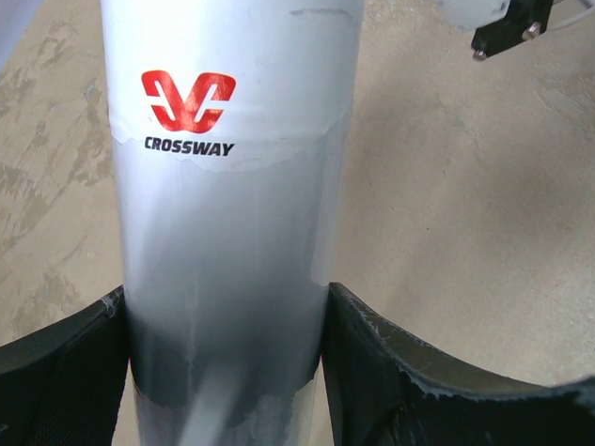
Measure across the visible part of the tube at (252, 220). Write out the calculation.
Real span ≈ 5.6 cm
Opposite edges: (120, 220), (336, 220)
Span in the image = 336 − 120 = 216 px
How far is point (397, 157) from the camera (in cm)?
29.3
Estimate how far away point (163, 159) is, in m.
0.091
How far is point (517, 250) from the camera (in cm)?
25.7
